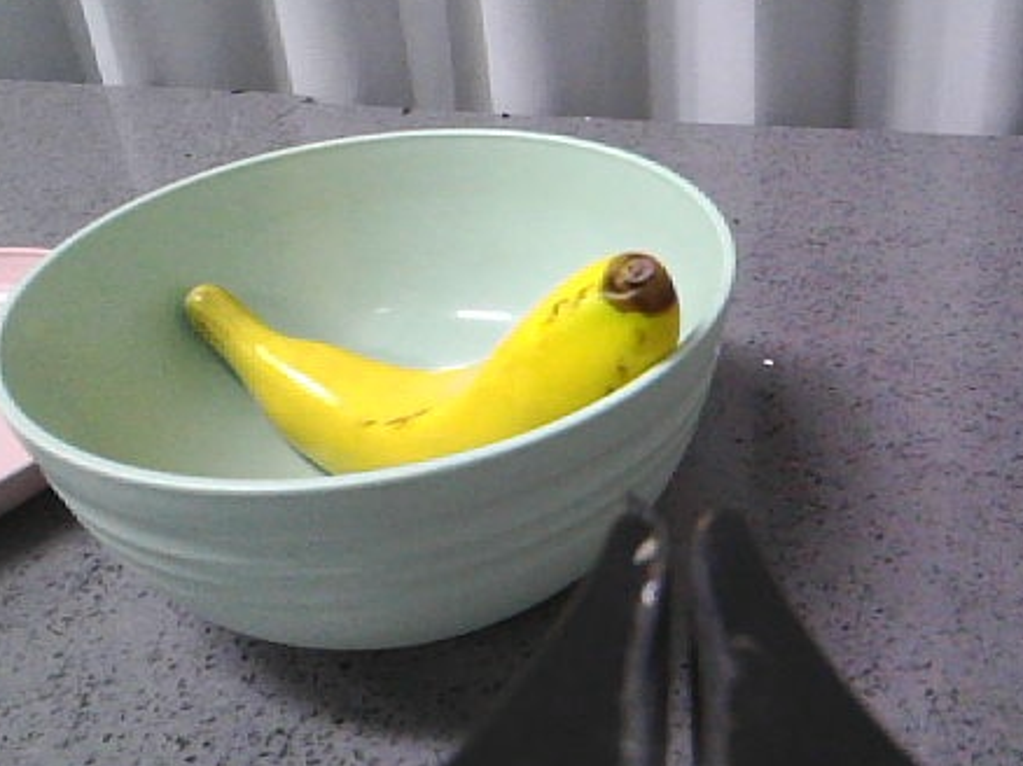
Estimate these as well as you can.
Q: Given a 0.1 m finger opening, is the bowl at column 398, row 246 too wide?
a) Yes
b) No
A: a
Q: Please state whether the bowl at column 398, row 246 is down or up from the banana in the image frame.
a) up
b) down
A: a
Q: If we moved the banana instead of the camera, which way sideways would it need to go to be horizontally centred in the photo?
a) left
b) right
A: b
